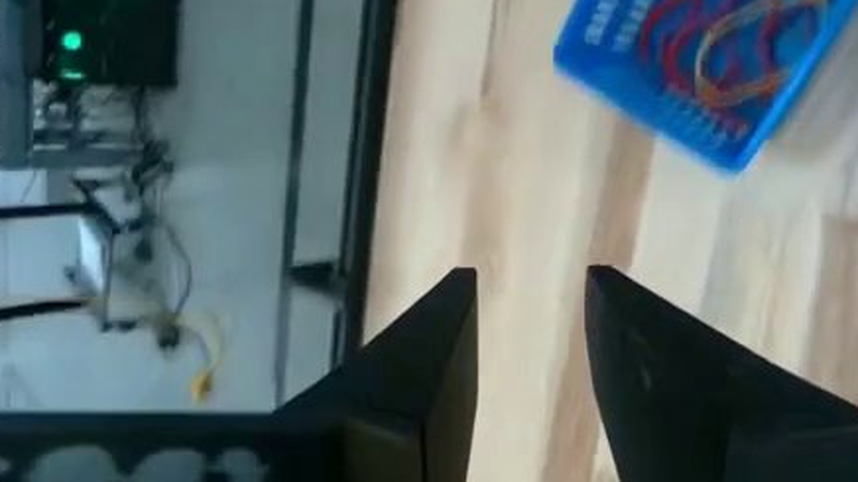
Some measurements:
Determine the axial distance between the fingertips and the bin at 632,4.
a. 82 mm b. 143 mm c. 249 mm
c.
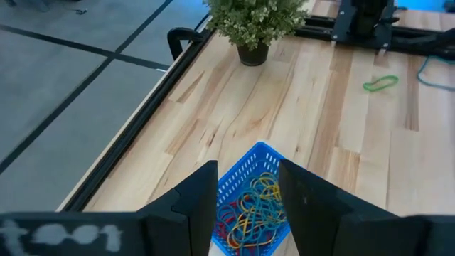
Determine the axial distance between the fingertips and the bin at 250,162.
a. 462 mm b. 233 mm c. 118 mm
b.
